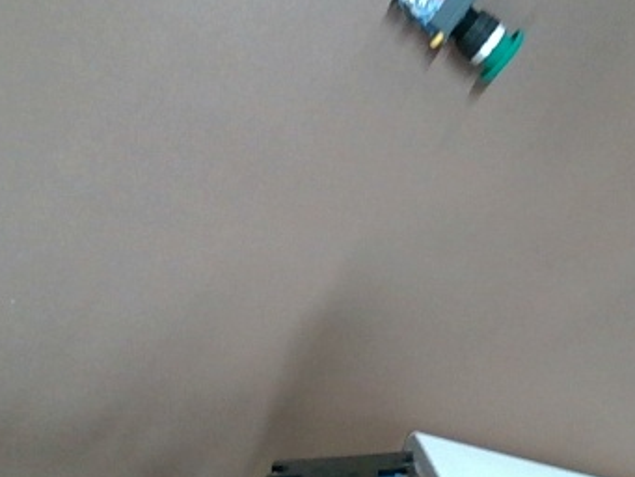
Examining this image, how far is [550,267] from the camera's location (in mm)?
488

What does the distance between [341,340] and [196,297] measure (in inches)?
3.91

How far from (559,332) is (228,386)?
23.4 centimetres

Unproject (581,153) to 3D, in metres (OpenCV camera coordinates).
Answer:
(0.179, -0.057, 0.476)

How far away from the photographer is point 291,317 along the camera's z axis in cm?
48.0

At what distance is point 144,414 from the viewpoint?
1.585 ft

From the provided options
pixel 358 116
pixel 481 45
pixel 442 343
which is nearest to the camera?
pixel 481 45

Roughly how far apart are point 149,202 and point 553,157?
26.4 centimetres

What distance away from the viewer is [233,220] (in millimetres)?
466

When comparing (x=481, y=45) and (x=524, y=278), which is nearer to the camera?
(x=481, y=45)

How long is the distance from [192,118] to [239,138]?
30 millimetres

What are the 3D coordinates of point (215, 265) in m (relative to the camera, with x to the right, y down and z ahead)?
(-0.064, 0.018, 0.470)

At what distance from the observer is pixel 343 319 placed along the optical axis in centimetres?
48.3

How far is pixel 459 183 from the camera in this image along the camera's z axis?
18.63 inches

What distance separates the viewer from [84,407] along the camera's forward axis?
47.9 cm

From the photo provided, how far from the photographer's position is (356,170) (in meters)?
0.467

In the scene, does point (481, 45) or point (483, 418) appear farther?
point (483, 418)
